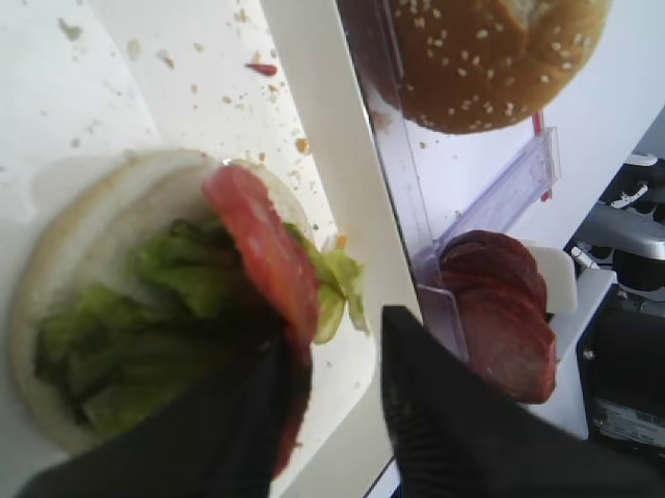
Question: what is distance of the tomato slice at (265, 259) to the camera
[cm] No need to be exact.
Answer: 11 cm

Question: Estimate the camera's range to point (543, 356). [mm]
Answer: 197 mm

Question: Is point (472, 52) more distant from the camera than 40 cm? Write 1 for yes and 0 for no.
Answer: 0

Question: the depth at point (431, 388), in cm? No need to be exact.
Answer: 8 cm

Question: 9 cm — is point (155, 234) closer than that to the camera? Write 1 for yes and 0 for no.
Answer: 0

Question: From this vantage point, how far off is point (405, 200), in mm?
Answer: 235 mm

